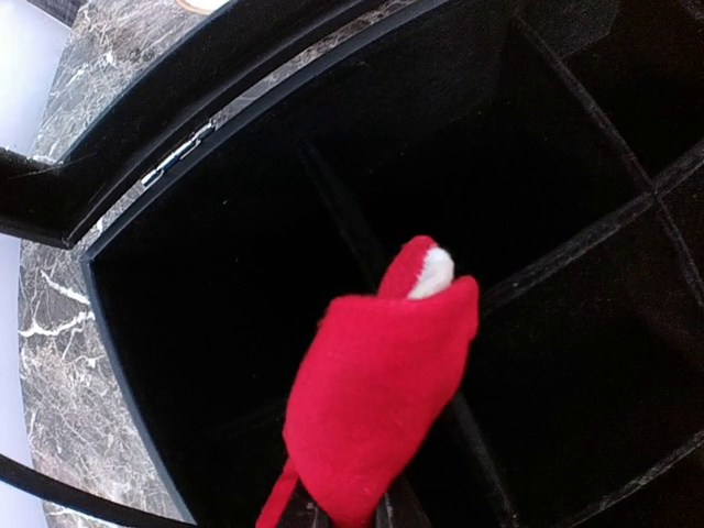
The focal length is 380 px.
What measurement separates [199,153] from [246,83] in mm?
26

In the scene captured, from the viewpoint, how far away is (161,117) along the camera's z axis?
9.7 centimetres

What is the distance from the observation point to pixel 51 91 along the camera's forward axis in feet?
0.88

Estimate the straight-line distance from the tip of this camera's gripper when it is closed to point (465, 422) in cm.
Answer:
3.8

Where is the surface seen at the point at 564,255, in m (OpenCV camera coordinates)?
(0.062, -0.003, 0.093)

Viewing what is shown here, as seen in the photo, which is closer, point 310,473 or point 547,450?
point 310,473

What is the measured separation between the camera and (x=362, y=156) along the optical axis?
147 millimetres

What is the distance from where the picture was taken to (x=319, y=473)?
65 millimetres

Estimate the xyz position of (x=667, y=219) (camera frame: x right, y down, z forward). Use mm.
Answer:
(96, -14, 83)

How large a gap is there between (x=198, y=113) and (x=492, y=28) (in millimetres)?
97

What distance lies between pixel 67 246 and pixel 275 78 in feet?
0.31

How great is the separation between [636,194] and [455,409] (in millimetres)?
85

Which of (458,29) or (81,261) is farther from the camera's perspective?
(81,261)

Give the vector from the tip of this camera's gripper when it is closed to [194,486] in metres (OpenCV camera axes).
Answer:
(-0.051, 0.019, 0.011)

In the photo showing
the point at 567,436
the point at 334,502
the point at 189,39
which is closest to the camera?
the point at 334,502

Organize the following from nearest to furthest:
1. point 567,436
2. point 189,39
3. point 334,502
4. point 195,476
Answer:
point 334,502 < point 189,39 < point 195,476 < point 567,436

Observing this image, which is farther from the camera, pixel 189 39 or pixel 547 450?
pixel 547 450

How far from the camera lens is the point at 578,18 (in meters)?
0.11

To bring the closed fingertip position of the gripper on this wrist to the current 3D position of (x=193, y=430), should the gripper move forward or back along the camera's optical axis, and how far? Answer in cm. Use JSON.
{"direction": "forward", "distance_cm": 2.5}

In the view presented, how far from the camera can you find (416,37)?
96 millimetres

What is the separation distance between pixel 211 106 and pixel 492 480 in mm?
137

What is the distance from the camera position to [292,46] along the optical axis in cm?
9.1

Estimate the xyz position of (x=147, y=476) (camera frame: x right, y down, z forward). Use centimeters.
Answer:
(-12.5, 13.5, 19.4)

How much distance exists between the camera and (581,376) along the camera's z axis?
0.426 feet

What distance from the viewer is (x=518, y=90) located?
0.411 ft

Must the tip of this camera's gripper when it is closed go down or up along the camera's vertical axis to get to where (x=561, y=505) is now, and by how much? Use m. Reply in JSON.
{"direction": "down", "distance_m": 0.027}

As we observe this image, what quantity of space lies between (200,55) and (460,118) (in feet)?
0.36
